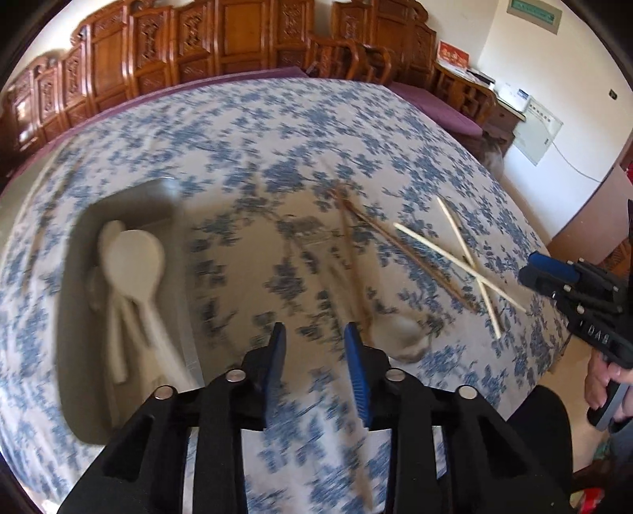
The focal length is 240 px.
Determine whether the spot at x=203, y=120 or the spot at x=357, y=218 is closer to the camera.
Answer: The spot at x=357, y=218 is nearer the lens.
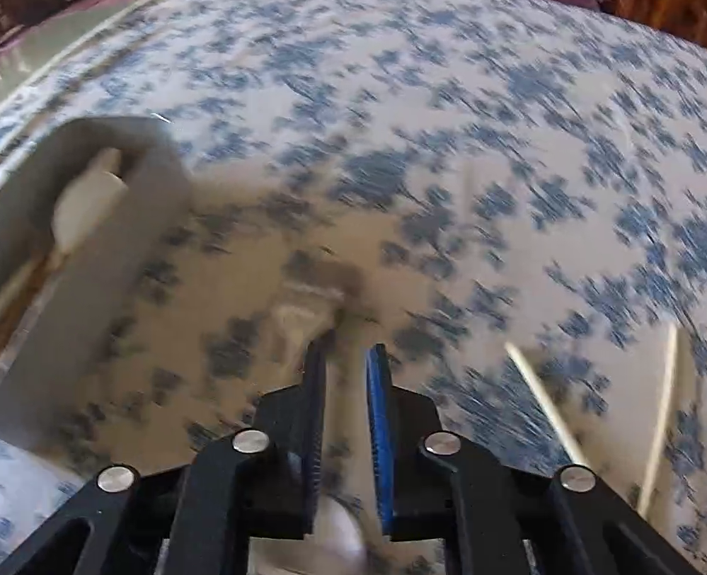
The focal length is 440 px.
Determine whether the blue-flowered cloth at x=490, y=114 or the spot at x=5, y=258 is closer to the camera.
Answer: The spot at x=5, y=258 is nearer the lens.
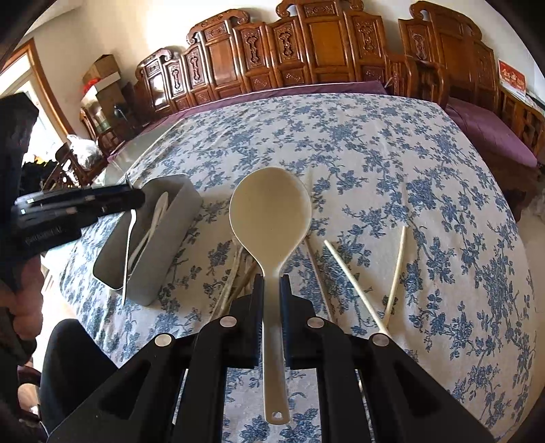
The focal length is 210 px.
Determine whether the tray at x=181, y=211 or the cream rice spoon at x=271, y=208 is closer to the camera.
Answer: The cream rice spoon is nearer the lens.
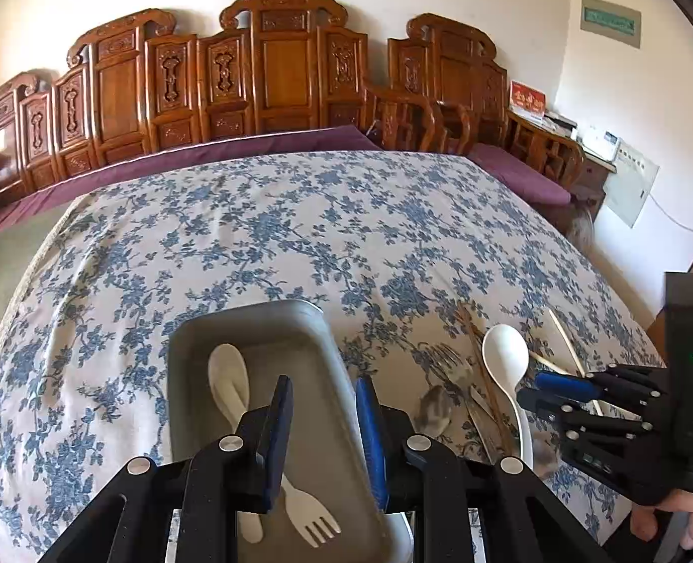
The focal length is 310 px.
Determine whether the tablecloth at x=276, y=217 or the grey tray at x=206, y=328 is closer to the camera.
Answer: The grey tray is nearer the lens.
